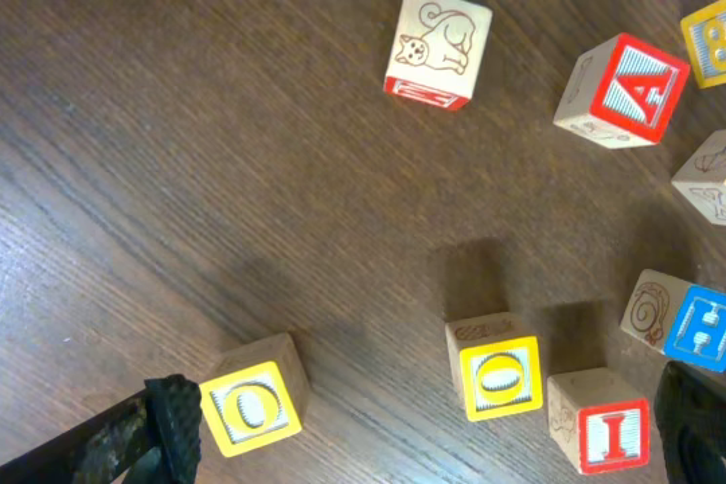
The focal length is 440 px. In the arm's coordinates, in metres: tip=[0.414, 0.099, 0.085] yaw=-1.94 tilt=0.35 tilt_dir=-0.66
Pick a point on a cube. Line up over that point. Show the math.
Cube: pixel (629, 86)
Going straight down, the gripper lands at: (388, 294)
Gap right in the picture ≈ 0.086 m
Gap up in the picture ≈ 0.084 m
Picture right, in the arm's axes = (cos(yaw), sin(yaw)) = (cos(-1.94), sin(-1.94)) = (-0.361, -0.933)
Picture up, in the arm's axes = (-sin(yaw), cos(yaw)) = (0.933, -0.361)
Move = gap right × picture right + gap up × picture up = 0.086 × (-0.361, -0.933) + 0.084 × (0.933, -0.361) = (0.047, -0.111) m
Target = tip + move = (0.414, 0.099) + (0.047, -0.111) = (0.461, -0.012) m
Length of the move = √(0.047² + (-0.111)²) = 0.121 m
Lined up before the move (within 0.02 m)? 0.121 ≥ 0.02, so no
